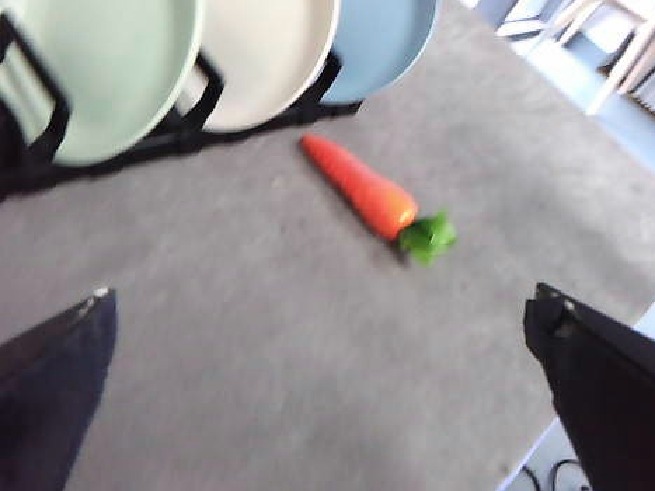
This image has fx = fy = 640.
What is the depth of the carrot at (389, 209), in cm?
61.3
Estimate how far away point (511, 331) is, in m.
0.573
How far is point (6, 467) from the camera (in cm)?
9.3
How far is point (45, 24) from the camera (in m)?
0.506
